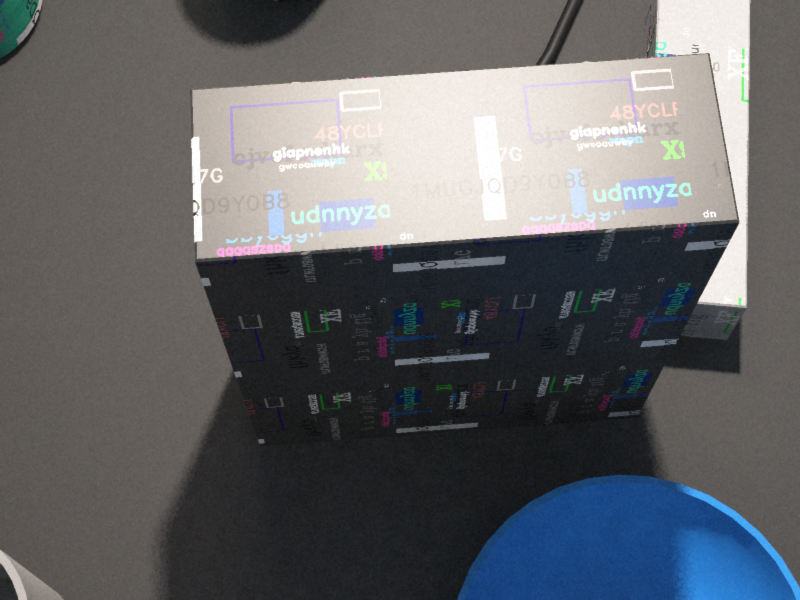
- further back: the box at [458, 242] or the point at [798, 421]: point at [798, 421]
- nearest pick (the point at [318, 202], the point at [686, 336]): point at [318, 202]
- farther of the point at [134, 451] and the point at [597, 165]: point at [134, 451]
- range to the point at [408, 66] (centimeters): 70.8
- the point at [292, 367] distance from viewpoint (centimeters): 54.1
